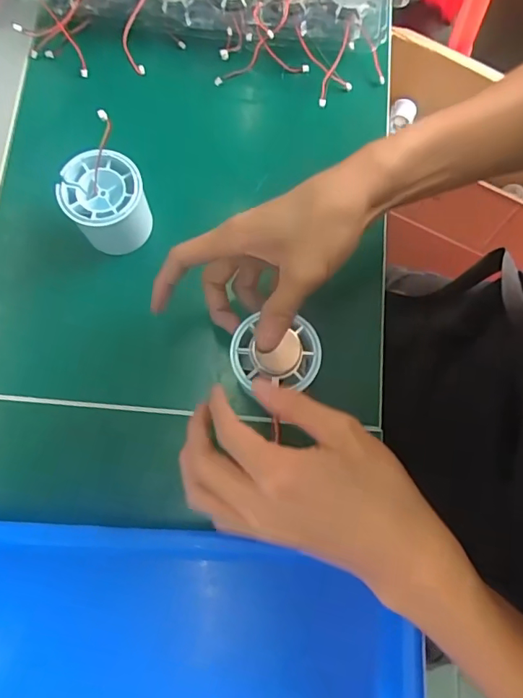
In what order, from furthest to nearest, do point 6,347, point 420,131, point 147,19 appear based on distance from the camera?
point 147,19 → point 6,347 → point 420,131

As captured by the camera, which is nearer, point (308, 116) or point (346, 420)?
point (346, 420)

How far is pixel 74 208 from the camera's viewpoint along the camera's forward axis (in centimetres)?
32.7

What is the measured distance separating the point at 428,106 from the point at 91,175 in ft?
3.099

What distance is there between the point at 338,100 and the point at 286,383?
257 mm

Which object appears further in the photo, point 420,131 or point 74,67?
point 74,67

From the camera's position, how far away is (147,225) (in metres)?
0.373

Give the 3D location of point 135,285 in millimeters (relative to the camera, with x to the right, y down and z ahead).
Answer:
(-97, -48, 377)

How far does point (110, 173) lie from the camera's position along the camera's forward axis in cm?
33.5

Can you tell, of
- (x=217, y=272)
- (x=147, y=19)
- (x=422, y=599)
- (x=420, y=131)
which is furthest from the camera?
(x=147, y=19)

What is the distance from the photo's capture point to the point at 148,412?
348mm

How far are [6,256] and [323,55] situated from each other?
29.5cm

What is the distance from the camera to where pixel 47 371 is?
35.2cm

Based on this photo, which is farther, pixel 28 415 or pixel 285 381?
pixel 28 415

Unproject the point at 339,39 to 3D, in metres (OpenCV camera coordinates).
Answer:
(0.062, -0.247, 0.393)

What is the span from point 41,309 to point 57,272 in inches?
1.18

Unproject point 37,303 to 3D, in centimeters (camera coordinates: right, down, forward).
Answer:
(-16.5, -3.3, 36.2)

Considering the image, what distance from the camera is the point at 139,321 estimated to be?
0.374 meters

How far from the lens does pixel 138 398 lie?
351 millimetres

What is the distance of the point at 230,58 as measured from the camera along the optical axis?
40.3cm

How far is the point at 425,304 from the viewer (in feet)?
1.499

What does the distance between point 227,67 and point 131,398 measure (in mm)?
279

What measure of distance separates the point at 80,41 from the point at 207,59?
0.103 m
